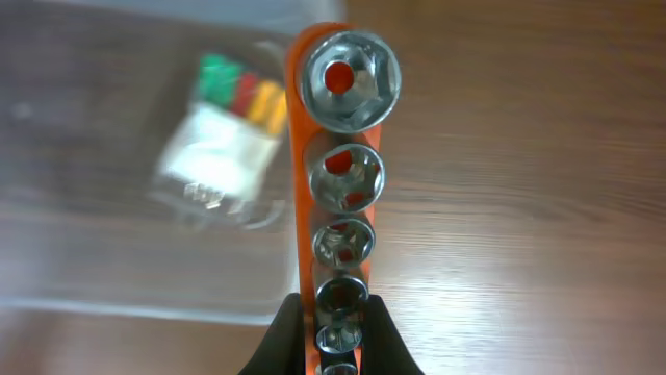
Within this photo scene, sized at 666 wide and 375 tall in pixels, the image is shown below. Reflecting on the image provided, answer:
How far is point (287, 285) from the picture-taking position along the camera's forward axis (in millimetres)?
298

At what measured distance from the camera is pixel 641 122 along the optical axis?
28.2 centimetres

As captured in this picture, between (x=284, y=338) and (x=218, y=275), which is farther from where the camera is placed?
(x=218, y=275)

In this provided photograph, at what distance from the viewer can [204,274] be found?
292 mm

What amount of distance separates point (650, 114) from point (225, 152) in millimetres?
346

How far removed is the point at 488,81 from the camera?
0.876 feet

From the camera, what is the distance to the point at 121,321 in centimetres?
29.8

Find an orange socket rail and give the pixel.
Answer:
(335, 156)

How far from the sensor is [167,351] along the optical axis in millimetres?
307

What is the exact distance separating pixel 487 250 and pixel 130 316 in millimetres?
323

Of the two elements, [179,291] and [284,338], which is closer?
[284,338]

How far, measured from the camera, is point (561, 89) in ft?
0.890

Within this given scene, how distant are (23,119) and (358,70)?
30.5 cm

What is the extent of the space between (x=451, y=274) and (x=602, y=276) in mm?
146

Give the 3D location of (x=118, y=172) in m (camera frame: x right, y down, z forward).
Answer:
(-0.169, -0.011, 0.267)

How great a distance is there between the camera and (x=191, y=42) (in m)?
0.248

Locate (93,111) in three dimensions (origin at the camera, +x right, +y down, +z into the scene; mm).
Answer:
(-181, -57, 255)

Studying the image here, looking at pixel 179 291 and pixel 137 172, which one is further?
pixel 179 291
